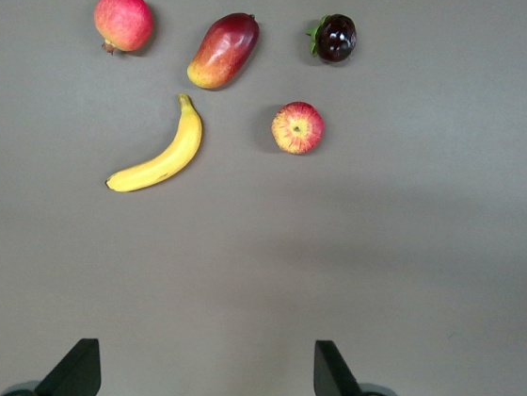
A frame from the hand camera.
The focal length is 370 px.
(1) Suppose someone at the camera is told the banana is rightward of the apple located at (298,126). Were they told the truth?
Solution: No
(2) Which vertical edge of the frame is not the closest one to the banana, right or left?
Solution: Right
